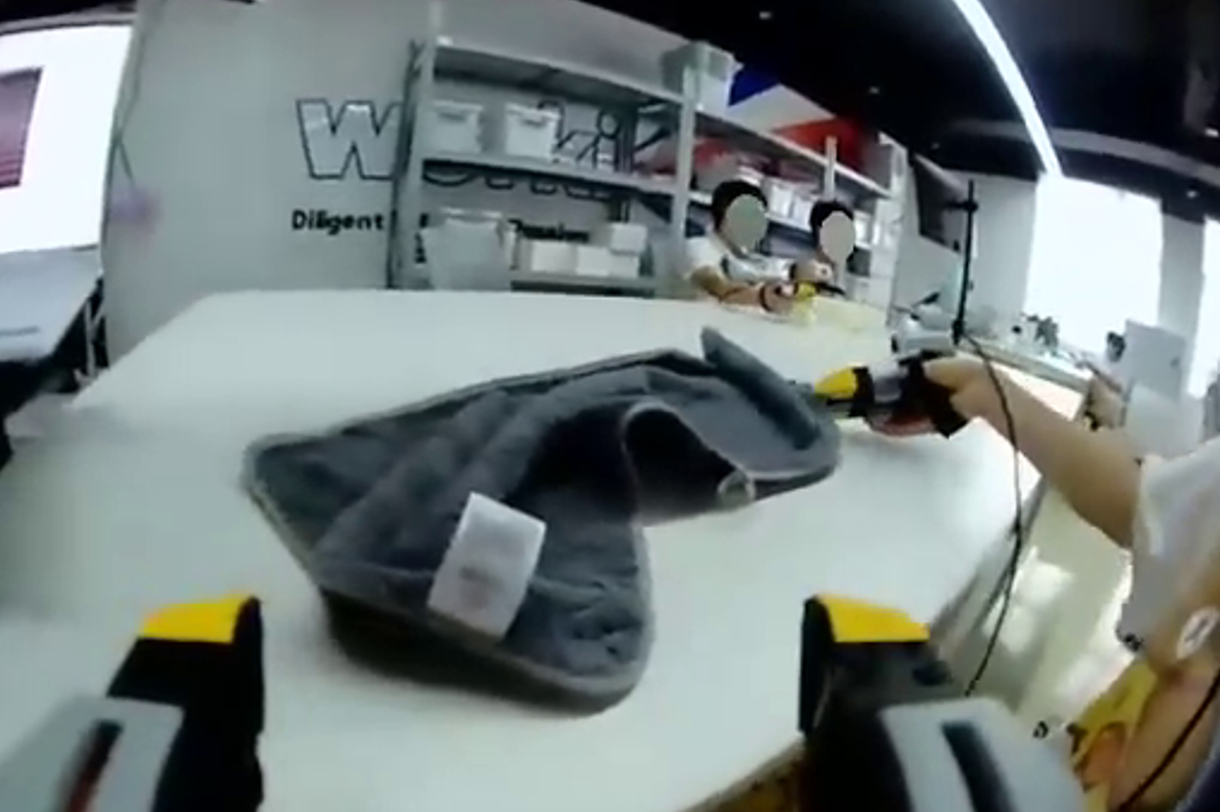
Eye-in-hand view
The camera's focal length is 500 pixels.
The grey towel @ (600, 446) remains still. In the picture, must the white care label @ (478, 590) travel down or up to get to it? up
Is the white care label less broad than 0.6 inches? No
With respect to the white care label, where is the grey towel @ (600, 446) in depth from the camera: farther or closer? farther
